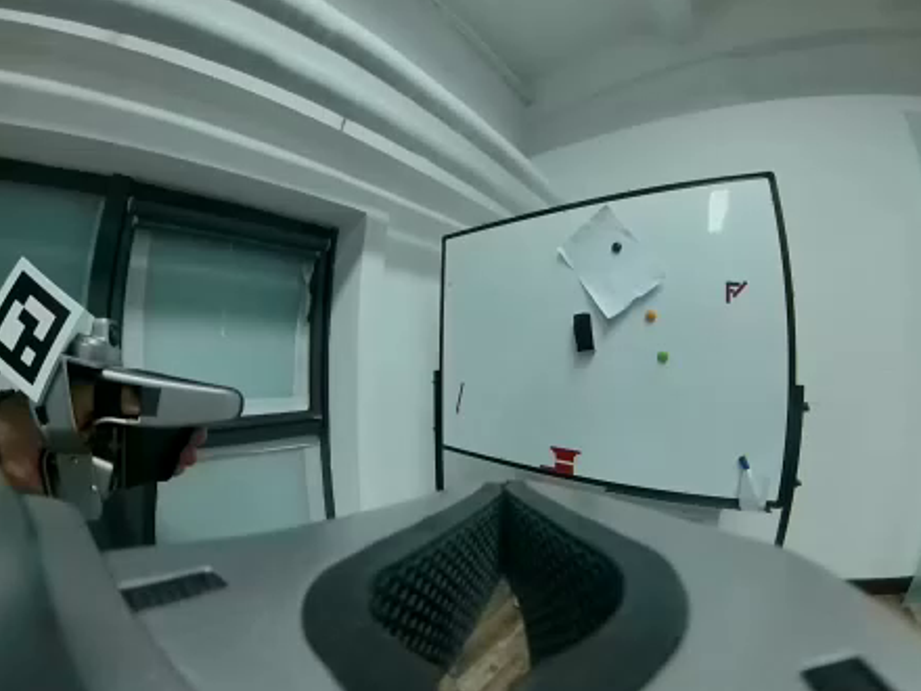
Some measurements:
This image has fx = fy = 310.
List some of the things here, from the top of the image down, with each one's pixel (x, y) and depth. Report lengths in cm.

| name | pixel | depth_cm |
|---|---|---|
| white paper sheet | [610, 262] | 92.6 |
| black whiteboard eraser | [582, 325] | 92.7 |
| whiteboard | [695, 377] | 76.9 |

